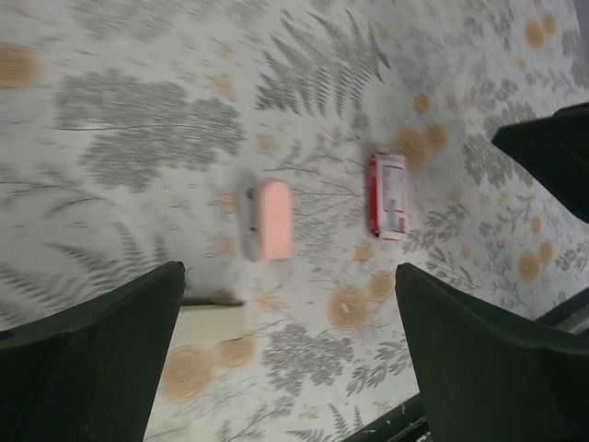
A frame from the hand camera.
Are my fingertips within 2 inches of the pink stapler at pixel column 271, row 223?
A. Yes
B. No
B
